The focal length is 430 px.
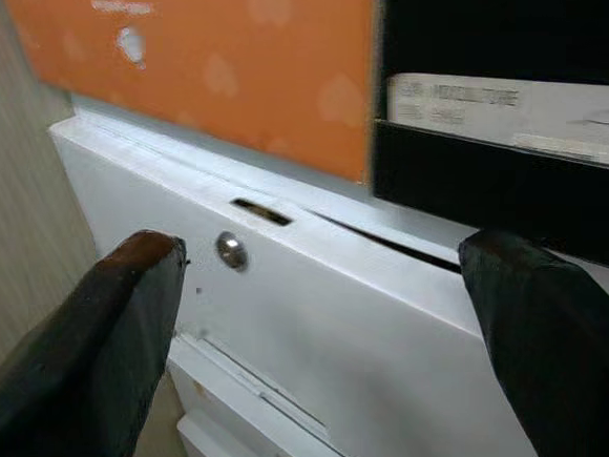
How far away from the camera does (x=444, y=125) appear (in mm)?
124

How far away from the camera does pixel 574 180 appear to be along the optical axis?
109 millimetres

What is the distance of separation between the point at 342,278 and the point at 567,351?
0.109 meters

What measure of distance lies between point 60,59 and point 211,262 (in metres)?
0.155

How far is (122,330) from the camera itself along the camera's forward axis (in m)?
0.064

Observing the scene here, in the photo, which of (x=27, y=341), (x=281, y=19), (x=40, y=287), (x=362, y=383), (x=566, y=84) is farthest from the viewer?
(x=40, y=287)

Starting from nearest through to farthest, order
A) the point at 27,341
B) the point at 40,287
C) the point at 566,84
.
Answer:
1. the point at 27,341
2. the point at 566,84
3. the point at 40,287

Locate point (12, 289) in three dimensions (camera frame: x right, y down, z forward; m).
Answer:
(-0.223, 0.046, 0.321)

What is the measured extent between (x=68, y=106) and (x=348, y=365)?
0.859 ft

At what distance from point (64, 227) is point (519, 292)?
1.125ft

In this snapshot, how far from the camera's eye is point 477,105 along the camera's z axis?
0.381 ft

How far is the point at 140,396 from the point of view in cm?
7.4

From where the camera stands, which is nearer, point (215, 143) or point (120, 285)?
point (120, 285)

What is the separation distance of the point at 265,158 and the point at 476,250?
12.6cm

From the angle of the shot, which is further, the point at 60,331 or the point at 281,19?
the point at 281,19

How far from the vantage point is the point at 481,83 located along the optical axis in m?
0.112

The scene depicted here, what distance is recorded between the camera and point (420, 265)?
160 mm

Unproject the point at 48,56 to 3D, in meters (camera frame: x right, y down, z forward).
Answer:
(-0.159, -0.107, 0.259)

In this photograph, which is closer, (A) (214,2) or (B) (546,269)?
(B) (546,269)

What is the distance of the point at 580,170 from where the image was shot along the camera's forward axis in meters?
0.107

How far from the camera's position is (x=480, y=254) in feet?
0.305

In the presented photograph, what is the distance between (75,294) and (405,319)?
0.400 ft

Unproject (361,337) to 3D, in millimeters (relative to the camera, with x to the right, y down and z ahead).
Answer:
(24, 46, 182)
